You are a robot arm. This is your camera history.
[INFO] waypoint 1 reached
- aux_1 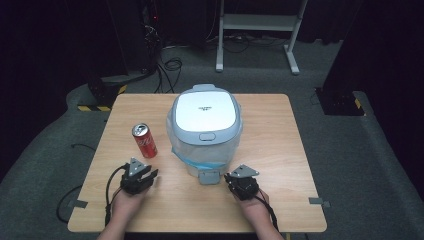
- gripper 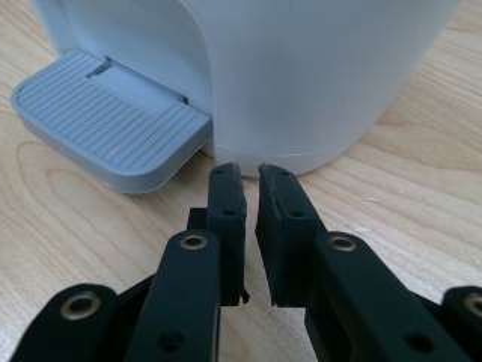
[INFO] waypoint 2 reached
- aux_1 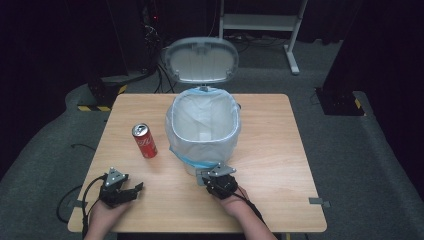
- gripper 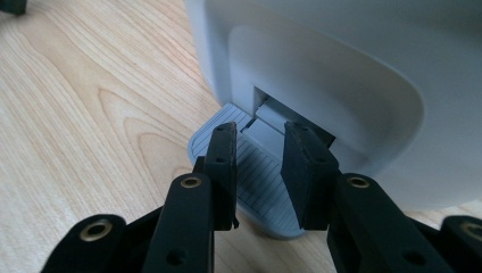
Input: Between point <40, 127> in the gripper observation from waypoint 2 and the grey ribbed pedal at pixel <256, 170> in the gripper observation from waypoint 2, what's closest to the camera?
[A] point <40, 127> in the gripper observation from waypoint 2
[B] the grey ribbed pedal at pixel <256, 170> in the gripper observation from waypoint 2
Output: B
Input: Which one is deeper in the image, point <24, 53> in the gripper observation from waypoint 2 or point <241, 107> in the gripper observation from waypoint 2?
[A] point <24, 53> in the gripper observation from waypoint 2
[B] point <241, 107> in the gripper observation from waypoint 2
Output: A
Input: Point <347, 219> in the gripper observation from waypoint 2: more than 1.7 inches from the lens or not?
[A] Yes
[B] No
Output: A
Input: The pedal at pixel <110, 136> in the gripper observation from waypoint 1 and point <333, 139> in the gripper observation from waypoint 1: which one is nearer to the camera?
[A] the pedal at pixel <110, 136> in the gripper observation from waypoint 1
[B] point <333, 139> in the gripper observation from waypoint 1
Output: A
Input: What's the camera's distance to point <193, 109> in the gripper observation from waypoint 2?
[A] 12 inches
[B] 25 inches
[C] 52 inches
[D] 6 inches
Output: D
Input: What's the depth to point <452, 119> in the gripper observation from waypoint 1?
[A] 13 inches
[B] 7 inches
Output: B
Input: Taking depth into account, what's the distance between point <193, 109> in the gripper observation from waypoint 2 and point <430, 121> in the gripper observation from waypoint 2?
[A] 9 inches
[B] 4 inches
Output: B
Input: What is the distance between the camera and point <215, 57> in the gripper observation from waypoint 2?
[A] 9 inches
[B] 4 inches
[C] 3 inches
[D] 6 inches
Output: B
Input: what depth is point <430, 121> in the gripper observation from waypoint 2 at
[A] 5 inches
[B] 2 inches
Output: B
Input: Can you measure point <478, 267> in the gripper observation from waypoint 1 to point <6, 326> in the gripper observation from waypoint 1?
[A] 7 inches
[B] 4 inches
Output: A
